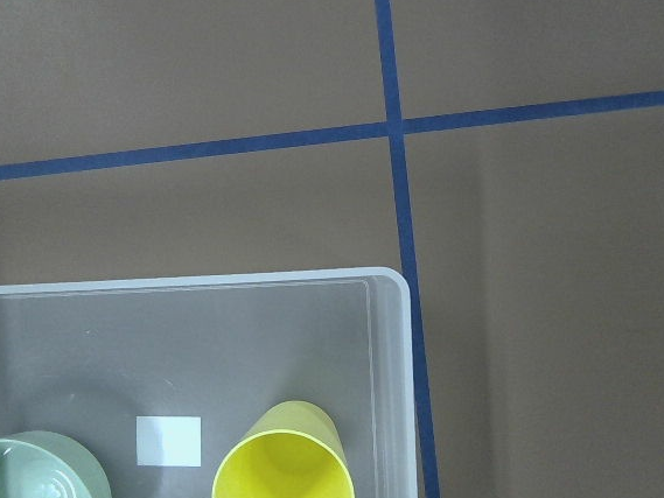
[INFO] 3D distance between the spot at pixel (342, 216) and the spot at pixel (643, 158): 0.204 m.
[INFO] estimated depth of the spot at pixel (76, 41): 0.369 m.
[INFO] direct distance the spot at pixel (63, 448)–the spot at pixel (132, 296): 0.112 m.
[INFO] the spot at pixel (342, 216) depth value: 0.369 m.
